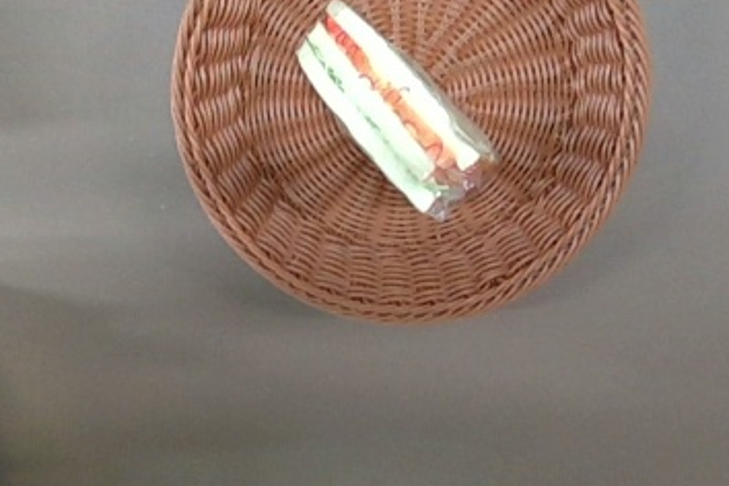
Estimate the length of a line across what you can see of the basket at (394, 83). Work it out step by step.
Real size ≈ 29.1 cm
Edges: (174, 83), (649, 83)
Size in pixels = 649 - 174 = 475 px
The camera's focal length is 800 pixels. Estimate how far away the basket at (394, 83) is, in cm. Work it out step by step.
Distance = focal length × real size / size in pixels = 800 × 29.1 / 475 = 49.0 cm
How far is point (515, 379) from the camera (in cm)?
61.0
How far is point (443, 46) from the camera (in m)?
0.519
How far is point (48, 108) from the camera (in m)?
0.560
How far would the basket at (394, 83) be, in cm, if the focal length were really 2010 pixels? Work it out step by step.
Distance = focal length × real size / size in pixels = 2010 × 29.1 / 475 = 123.1 cm
